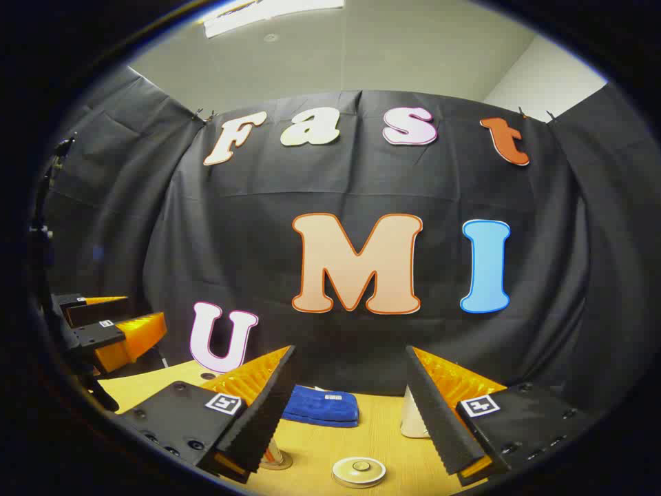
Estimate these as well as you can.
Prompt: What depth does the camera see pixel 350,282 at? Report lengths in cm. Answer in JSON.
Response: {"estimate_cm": 62.0}

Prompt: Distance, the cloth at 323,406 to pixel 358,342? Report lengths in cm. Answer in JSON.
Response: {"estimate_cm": 24.9}

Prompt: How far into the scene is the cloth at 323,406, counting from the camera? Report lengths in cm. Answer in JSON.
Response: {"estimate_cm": 44.8}

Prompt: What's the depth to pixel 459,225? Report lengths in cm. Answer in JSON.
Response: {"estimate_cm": 57.1}

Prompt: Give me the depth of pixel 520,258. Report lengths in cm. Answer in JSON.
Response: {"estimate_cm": 48.6}

